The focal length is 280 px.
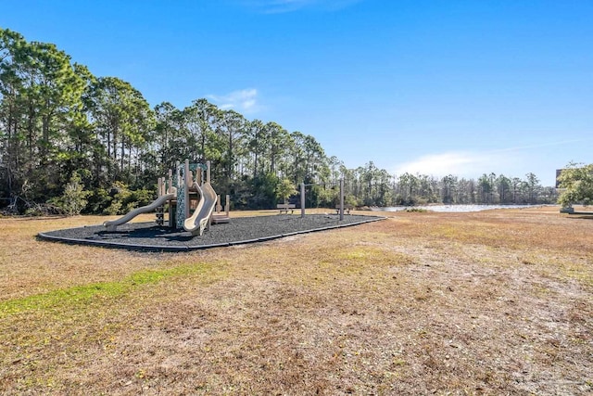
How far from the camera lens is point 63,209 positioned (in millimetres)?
19562

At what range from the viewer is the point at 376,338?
311 centimetres

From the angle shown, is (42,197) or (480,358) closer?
(480,358)

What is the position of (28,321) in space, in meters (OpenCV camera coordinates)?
(-3.24, 1.49, 3.43)

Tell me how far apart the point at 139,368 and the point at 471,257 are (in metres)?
7.50

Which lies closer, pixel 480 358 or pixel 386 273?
pixel 480 358

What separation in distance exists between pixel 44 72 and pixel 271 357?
89.1 feet

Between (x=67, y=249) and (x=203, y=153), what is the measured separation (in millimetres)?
28826

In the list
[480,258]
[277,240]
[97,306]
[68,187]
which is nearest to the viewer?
[97,306]

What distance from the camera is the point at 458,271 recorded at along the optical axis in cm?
593

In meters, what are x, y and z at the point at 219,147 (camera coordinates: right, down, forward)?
(-10.09, -6.53, 37.03)

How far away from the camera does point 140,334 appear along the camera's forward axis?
316 centimetres

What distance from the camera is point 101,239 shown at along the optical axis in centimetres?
895

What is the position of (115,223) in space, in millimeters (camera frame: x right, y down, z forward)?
(-6980, 964, 10938)

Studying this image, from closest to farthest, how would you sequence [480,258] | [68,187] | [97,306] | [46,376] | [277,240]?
[46,376] → [97,306] → [480,258] → [277,240] → [68,187]

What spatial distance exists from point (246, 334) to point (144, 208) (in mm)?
9855

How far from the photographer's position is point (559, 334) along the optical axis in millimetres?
3246

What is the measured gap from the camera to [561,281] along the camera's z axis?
520 cm

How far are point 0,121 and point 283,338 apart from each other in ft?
96.5

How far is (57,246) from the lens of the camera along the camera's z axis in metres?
8.21

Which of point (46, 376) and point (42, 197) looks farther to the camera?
point (42, 197)

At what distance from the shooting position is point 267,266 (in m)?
6.17

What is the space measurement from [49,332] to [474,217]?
79.3 ft
